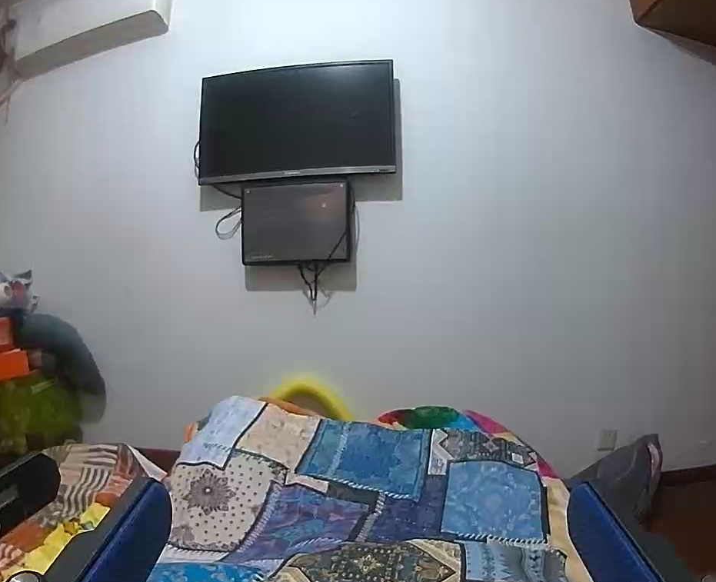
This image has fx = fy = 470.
Prompt: Please determine how far apart pixel (695, 467) and pixel (50, 354) are. Measure in m.
Response: 2.82 metres

Prompt: Find the distance between pixel (344, 10) and the camera. Measure in m.
Response: 1.68 metres

Prompt: In this photo, does pixel (80, 116) lie less than 1 metre from the point the shot was taken from? Write 1 for yes and 0 for no.
Response: 0

Prompt: Please tell me the depth of pixel (50, 354) as seen from the camera. Measure in m.
Response: 1.57 metres

Prompt: Depth of pixel (695, 467) from the viewer? Measure in m.
Response: 1.67 metres

Prompt: Looking at this photo, what's the depth of pixel (214, 297)? Measure in m.
Response: 1.76 metres

